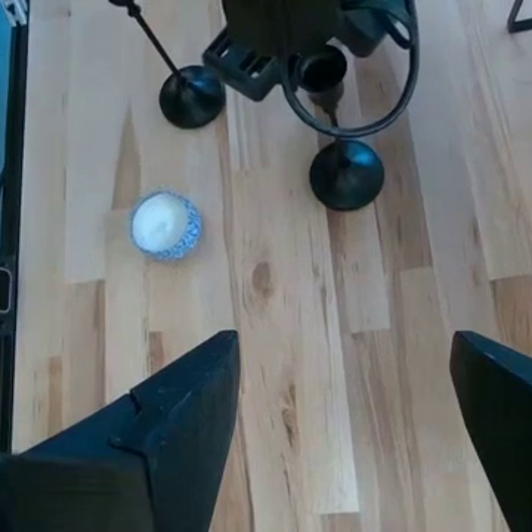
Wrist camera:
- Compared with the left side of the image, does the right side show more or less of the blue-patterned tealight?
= less
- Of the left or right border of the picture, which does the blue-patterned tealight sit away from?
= right
